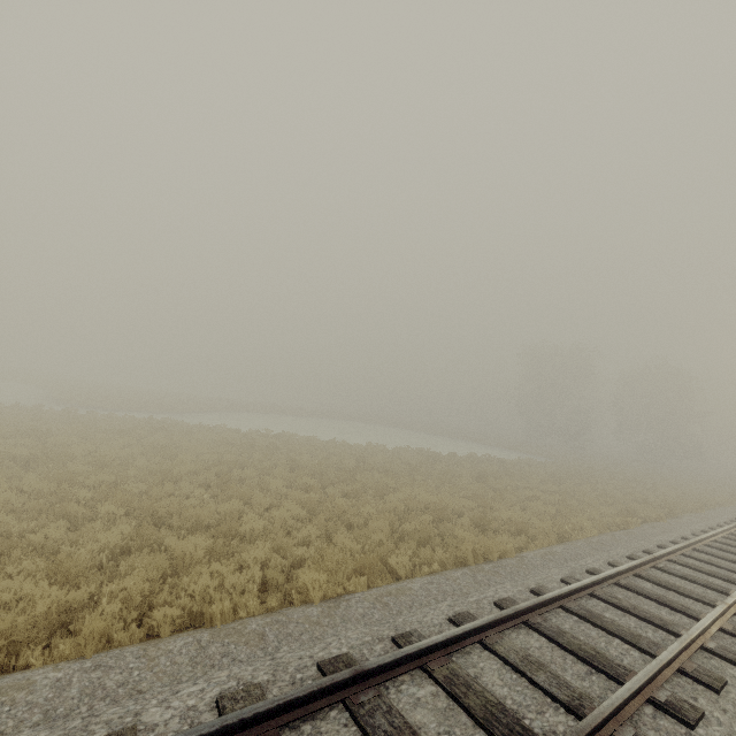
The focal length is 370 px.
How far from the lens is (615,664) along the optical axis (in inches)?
189

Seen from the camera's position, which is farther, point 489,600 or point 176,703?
point 489,600

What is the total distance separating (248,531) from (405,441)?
3113cm

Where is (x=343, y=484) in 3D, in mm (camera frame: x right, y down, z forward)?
(-894, 4220, 13305)

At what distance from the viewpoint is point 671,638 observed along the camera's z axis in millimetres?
5707

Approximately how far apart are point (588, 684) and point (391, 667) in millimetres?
2461

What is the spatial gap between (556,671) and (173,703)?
4.38 metres

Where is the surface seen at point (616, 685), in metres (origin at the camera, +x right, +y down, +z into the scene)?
(3.03, 3.87, 4.48)

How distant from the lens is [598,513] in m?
14.8

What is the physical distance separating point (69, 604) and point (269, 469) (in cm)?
918

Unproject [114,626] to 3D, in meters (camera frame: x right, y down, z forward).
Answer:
(-3.37, 3.43, 4.89)

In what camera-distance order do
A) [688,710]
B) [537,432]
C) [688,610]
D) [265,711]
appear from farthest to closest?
[537,432], [688,610], [688,710], [265,711]

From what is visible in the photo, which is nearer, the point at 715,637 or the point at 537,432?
the point at 715,637

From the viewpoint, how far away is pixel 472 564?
803cm

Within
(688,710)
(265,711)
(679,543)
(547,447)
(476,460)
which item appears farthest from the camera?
(547,447)

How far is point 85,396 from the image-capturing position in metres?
31.2

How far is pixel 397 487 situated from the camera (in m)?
14.2

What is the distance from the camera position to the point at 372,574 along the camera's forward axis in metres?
7.00

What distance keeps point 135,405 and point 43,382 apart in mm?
18852

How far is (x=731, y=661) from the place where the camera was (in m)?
5.24

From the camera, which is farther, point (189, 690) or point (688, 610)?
point (688, 610)

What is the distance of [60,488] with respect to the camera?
9.41 meters

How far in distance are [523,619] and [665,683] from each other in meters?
1.68
